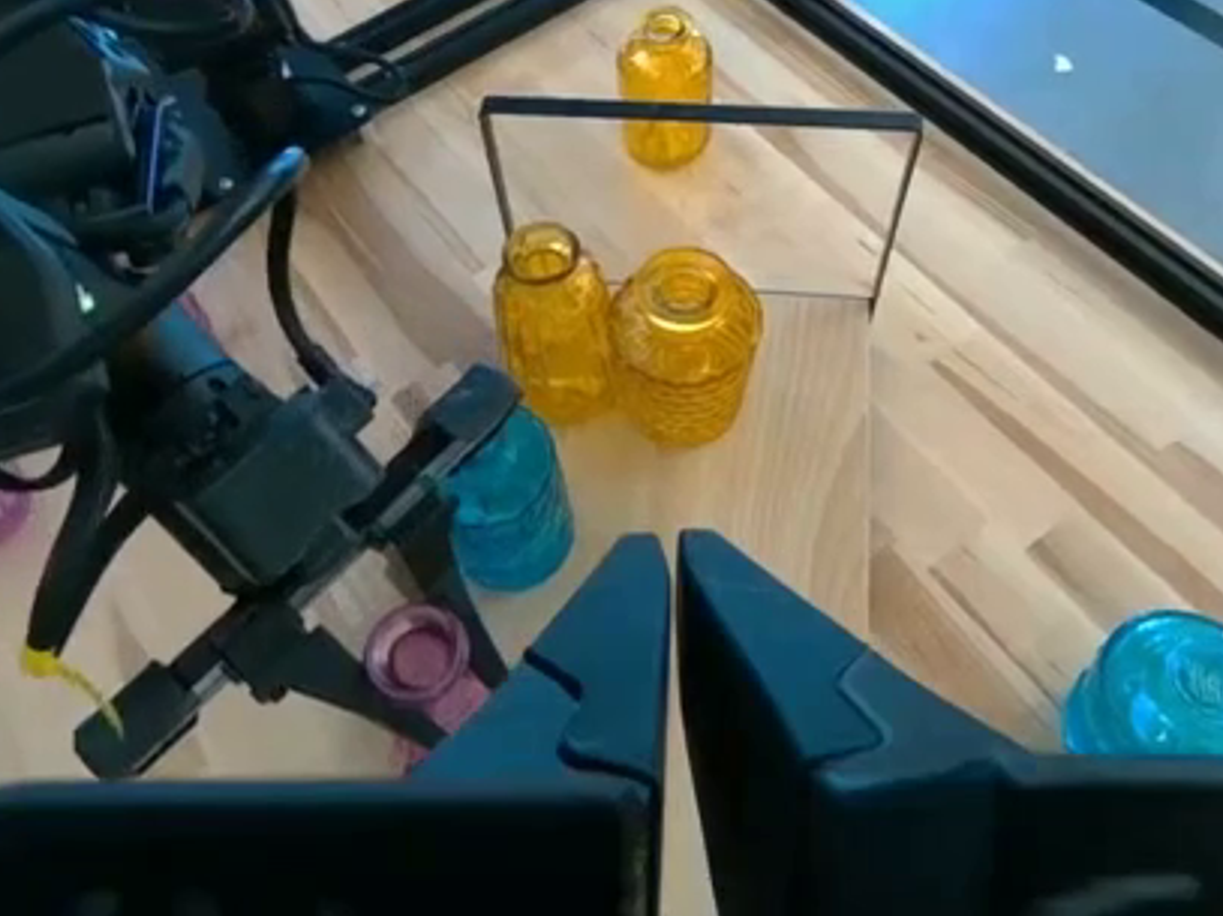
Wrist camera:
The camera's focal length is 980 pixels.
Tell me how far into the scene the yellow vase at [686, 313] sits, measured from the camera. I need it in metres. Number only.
0.43
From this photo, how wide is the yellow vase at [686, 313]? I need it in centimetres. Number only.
7
